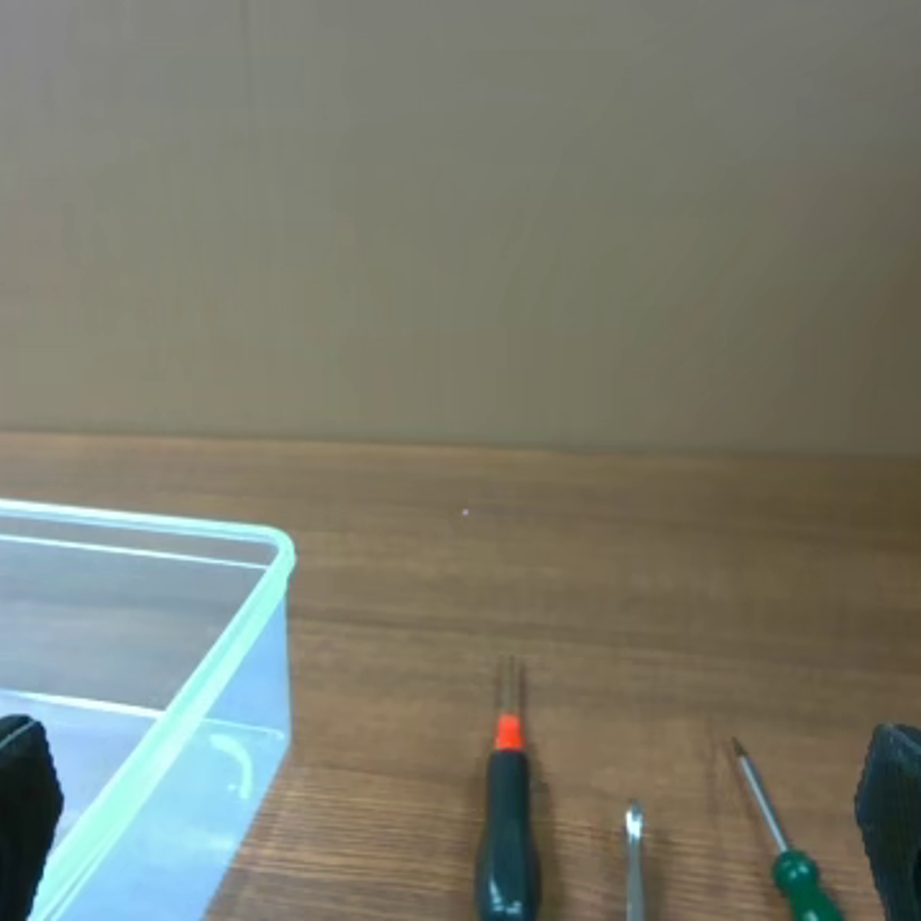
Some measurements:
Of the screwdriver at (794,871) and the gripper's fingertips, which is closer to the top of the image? The gripper's fingertips are nearer the top of the image than the screwdriver at (794,871).
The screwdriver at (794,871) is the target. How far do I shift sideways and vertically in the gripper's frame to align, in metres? The gripper should go 0.115 metres to the right and 0.178 metres down.
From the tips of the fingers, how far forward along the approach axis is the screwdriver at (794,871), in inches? 5.1 inches or so.
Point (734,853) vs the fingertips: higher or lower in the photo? Point (734,853) is lower in the photo.
